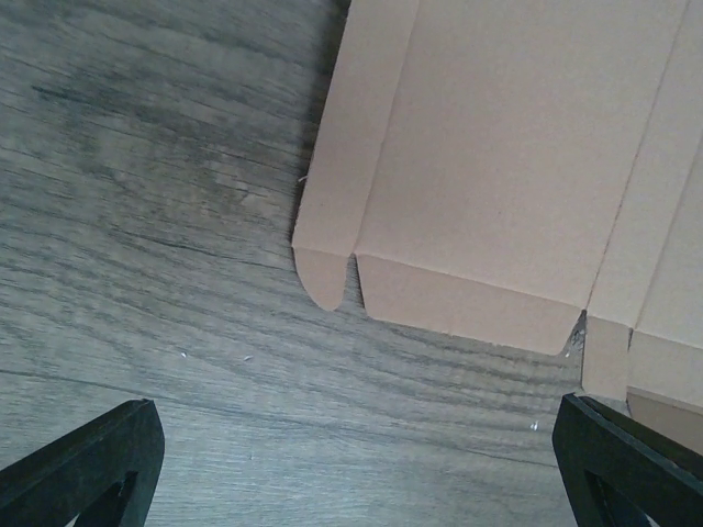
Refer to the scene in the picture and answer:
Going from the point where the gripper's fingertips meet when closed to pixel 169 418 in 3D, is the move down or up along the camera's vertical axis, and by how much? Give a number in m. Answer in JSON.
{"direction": "down", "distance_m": 0.026}

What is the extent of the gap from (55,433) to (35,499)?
120 millimetres

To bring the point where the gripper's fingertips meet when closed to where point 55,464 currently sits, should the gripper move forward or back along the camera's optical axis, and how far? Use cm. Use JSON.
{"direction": "back", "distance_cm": 3.0}

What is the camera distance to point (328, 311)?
0.644ft

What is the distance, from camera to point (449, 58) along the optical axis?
0.201 m

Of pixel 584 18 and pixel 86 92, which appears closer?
pixel 86 92

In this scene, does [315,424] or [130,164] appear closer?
[130,164]

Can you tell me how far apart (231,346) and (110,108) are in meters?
0.102

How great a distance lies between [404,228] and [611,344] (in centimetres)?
14.6

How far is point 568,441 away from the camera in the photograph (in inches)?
3.57

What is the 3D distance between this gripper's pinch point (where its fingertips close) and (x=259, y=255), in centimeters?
10.4

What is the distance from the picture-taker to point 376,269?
20.4 centimetres

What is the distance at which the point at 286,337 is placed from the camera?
7.44 inches

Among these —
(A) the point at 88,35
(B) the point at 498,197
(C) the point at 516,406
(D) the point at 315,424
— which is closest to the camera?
(A) the point at 88,35

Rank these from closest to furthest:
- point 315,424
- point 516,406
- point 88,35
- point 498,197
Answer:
point 88,35, point 315,424, point 498,197, point 516,406

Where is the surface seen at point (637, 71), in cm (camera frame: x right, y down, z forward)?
(14.7, -10.2, 22.1)

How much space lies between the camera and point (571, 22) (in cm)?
21.2

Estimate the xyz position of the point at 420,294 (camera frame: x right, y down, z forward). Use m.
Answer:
(0.032, 0.014, 0.214)

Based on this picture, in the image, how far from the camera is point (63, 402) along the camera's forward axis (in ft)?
0.515

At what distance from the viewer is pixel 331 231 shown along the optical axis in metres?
0.193

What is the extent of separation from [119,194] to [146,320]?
1.91 inches

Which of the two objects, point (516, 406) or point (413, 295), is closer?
point (413, 295)

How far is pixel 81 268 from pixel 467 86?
184 mm

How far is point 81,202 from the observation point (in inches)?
6.08

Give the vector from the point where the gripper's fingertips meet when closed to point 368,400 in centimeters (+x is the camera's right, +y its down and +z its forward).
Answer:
(0.5, 3.0, 11.3)

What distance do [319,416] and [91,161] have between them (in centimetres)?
14.0

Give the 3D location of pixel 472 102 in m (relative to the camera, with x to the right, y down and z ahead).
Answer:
(0.057, -0.080, 0.207)
